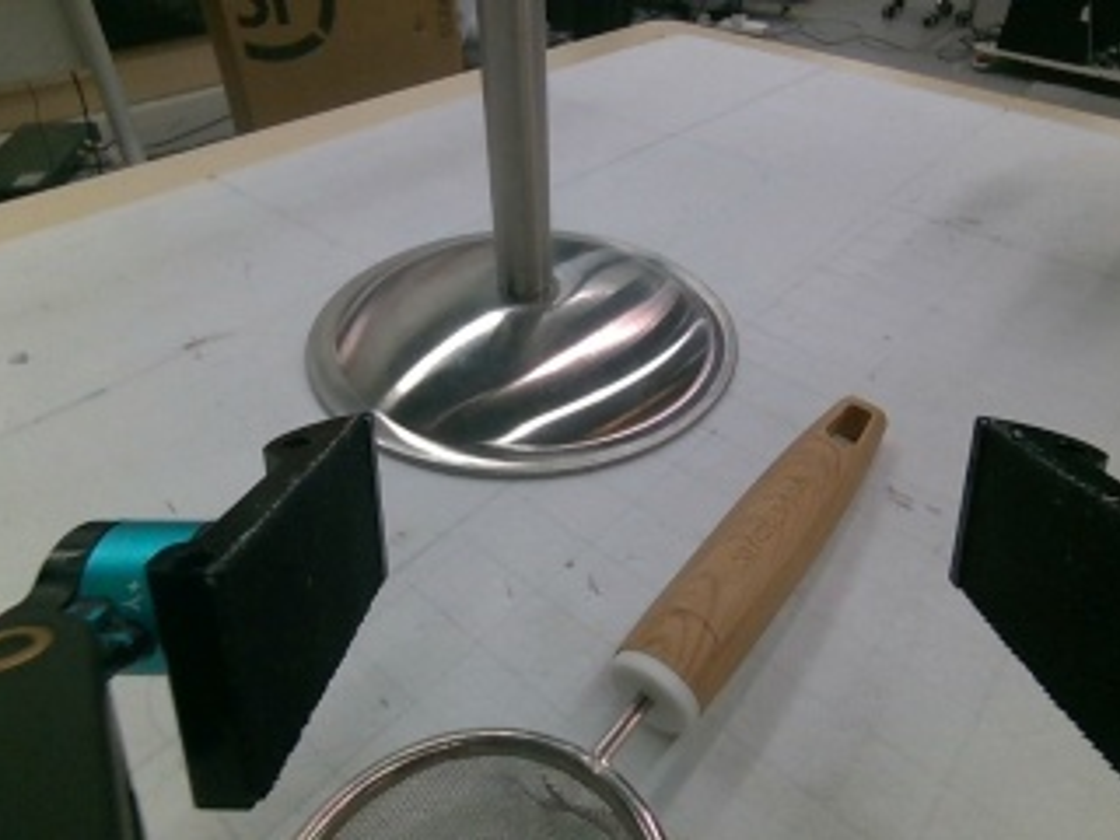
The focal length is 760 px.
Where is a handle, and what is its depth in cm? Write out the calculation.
Pixel: (712, 614)
Endpoints: (717, 528), (791, 587)
Apparent size = sqrt((791 - 717)**2 + (587 - 528)**2) = 95 px
Actual size ~ 2.1 cm
Depth = focal length * actual size / apparent size = 760 * 2.1 / 95 = 16.8 cm
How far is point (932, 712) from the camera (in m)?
0.166
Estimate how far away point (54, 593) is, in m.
0.075
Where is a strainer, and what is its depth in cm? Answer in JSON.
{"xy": [484, 782], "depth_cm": 14.9}
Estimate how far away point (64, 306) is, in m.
0.278
